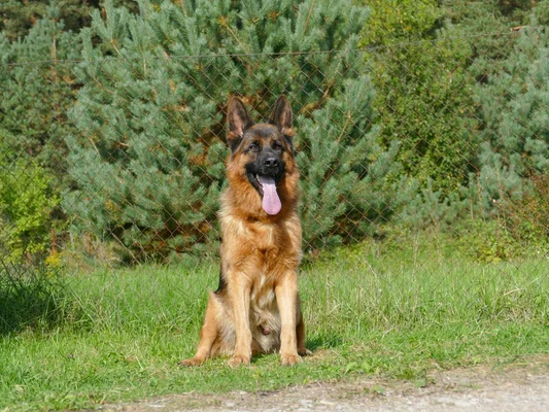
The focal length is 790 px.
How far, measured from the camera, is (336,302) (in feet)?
23.9

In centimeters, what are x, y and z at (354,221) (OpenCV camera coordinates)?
(103, 21, 1012)

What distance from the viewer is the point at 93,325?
716 cm

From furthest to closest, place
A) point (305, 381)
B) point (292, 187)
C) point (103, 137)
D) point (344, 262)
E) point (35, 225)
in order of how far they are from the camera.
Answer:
point (35, 225)
point (103, 137)
point (344, 262)
point (292, 187)
point (305, 381)

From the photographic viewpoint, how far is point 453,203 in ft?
56.0

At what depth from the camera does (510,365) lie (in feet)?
17.6

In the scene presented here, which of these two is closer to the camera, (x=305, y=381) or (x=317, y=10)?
(x=305, y=381)

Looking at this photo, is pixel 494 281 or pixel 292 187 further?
pixel 494 281

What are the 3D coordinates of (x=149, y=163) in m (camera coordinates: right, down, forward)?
(-1.64, -0.56, 10.41)

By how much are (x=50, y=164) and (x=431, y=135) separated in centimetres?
976

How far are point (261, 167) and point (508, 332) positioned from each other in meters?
2.48

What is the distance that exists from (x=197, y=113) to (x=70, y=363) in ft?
15.1

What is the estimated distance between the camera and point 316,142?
9576mm

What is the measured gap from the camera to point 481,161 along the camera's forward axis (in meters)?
14.5

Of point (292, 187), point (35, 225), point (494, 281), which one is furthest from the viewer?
point (35, 225)

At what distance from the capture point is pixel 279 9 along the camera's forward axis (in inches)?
409

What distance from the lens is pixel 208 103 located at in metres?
10.1

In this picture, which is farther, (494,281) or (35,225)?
(35,225)

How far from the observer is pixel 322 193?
31.5 feet

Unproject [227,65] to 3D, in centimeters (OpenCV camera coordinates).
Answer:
(-59, -175, 982)

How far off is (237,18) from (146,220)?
324cm

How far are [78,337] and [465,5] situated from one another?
22.5 metres

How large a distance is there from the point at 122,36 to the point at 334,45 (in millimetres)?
3465
